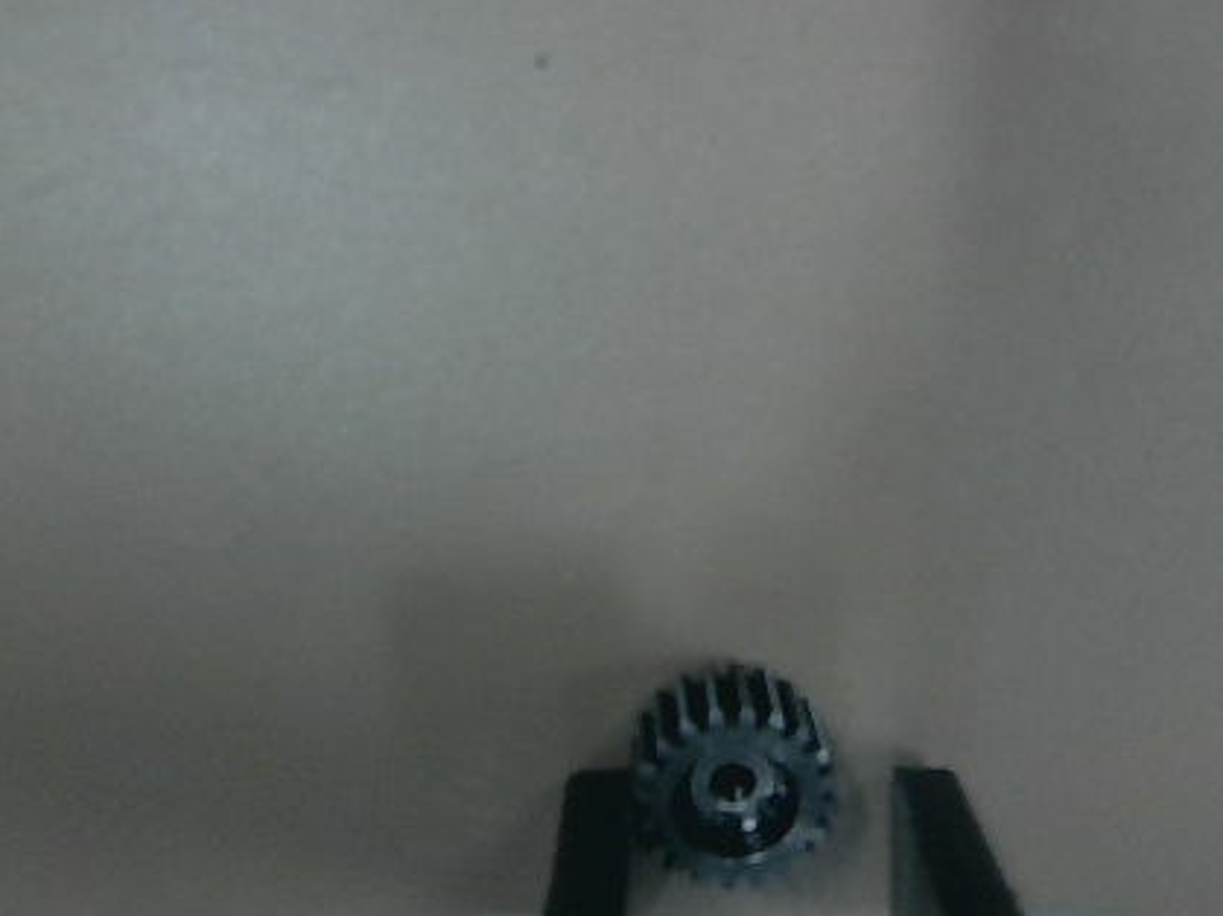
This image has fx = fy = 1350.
Question: Edge to edge, how wide is the small black toothed gear?
Answer: 21 mm wide.

Question: What's the camera's distance to the small black toothed gear?
Answer: Looks like 148 mm.

